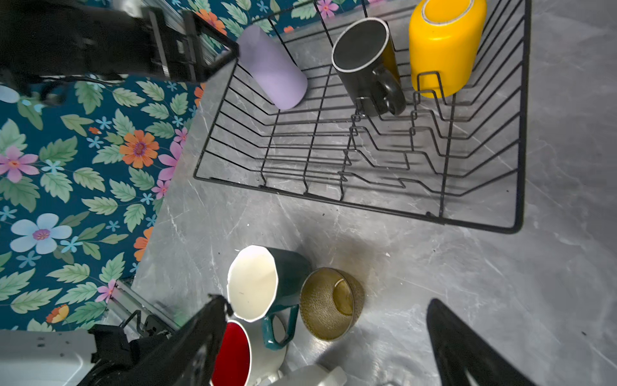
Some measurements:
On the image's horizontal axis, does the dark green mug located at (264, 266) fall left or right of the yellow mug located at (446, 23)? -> left
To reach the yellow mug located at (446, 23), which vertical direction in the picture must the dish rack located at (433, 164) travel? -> up
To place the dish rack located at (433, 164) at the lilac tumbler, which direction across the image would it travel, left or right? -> left
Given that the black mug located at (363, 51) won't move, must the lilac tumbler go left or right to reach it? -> right
